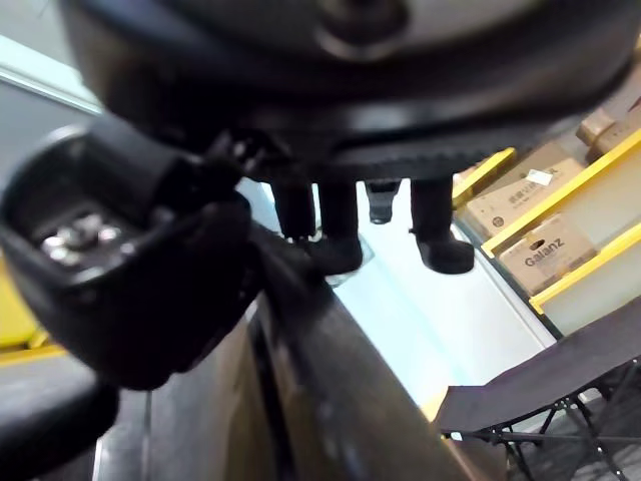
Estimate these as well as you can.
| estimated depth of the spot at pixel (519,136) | 5.6 centimeters |
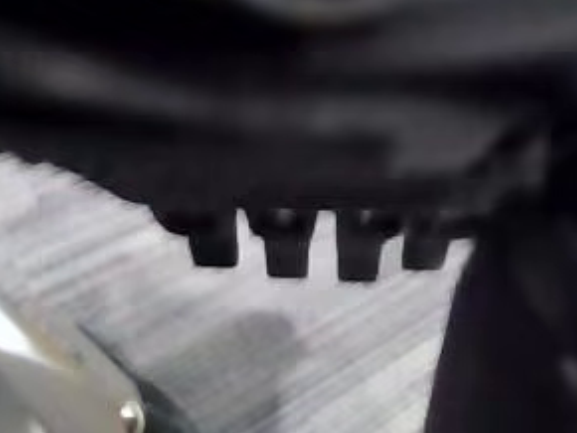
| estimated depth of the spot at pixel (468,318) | 5.7 centimeters |
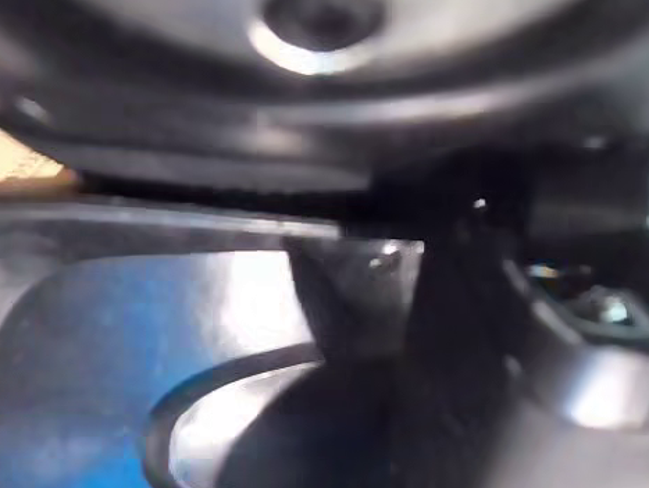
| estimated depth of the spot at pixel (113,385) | 8.8 centimeters |
